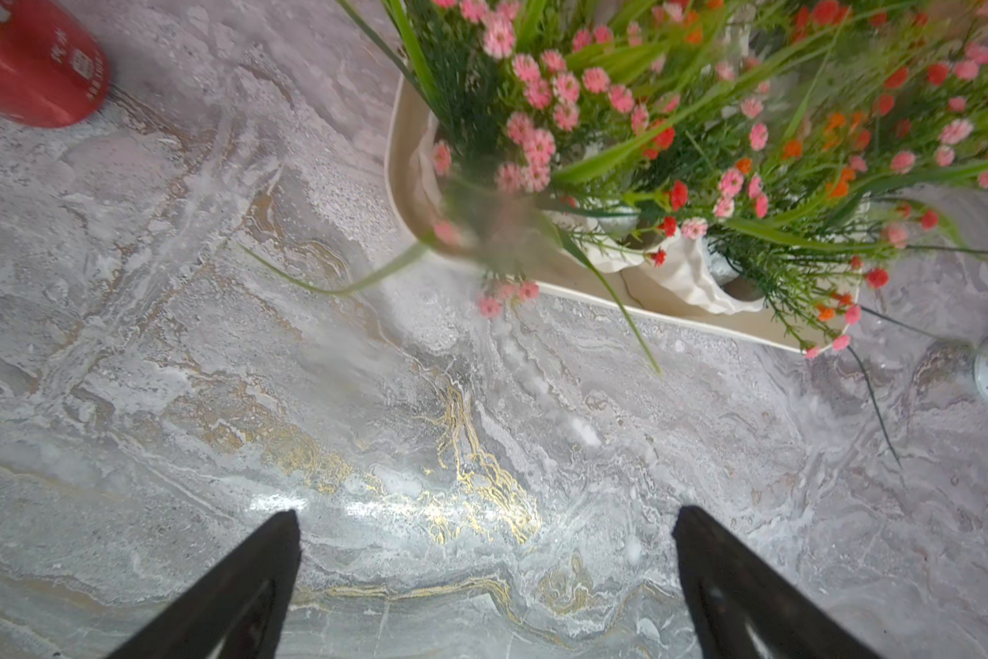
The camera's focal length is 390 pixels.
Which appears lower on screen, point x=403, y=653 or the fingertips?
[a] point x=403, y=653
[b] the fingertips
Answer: a
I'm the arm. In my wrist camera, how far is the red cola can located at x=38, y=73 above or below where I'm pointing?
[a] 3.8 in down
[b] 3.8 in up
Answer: b
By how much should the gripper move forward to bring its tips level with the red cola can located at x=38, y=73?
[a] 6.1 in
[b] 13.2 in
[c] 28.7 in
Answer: a
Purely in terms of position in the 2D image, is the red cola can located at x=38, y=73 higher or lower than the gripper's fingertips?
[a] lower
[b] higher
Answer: b
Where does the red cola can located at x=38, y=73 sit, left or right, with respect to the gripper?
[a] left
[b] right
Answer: a
